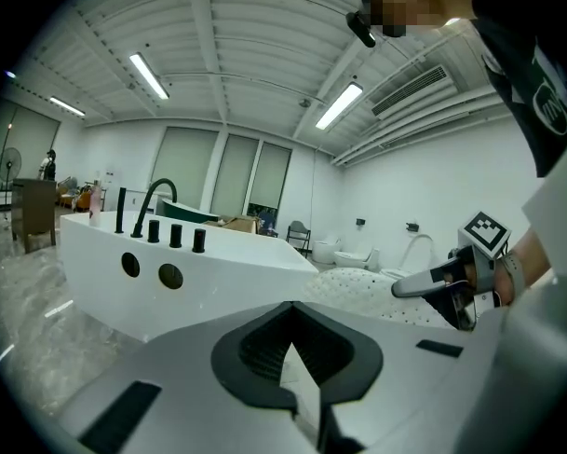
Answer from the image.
Pick the nearer of the tub at (177,270) and the spot at pixel (395,230).

The tub at (177,270)

How far from the camera would you say the spot at pixel (393,248) is? A rough figure will do.

Around 190 centimetres

What's the front-to-back distance from the spot at pixel (163,207) to the spot at pixel (329,135), relative to the camera? A rough figure will do.

Around 55 centimetres

Estimate the distance that separates the spot at pixel (383,203) and the tub at (177,270). A rough figure will do.

Around 294 centimetres

Taking 30 centimetres as the threshold, is the spot at pixel (199,270) beyond it from the camera?

Yes

